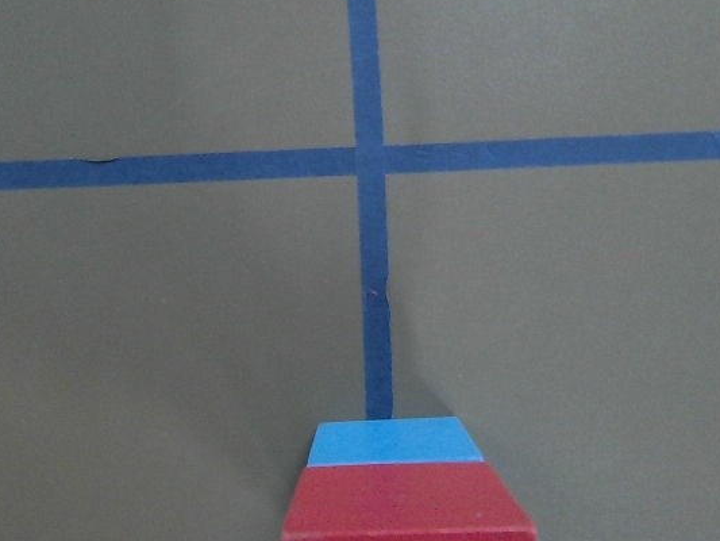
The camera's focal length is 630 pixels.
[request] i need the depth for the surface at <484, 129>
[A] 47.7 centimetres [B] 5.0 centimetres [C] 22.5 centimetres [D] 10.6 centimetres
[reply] [C]
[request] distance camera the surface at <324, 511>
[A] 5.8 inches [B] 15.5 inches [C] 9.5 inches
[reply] [A]
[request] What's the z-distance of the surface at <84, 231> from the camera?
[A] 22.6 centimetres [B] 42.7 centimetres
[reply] [A]
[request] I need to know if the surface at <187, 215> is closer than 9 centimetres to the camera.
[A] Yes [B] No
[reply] [B]
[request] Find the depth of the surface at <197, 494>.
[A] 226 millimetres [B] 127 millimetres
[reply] [A]
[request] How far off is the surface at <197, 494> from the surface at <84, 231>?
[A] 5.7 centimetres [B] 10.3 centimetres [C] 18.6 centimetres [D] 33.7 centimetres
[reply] [B]
